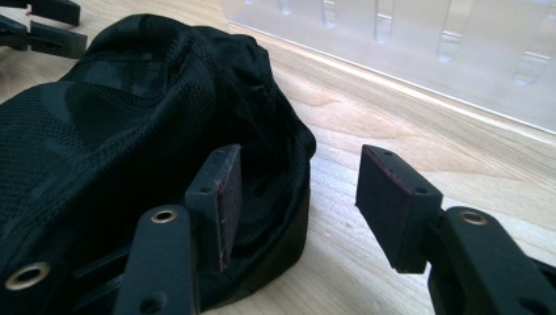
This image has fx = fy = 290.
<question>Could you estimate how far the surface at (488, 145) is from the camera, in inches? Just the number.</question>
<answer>7</answer>
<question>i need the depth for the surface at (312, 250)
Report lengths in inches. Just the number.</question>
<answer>6</answer>
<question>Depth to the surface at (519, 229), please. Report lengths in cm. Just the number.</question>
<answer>14</answer>
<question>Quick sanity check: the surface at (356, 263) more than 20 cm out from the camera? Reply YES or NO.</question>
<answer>NO</answer>
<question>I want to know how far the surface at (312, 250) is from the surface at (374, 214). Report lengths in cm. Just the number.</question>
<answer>6</answer>
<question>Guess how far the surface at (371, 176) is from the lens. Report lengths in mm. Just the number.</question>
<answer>97</answer>
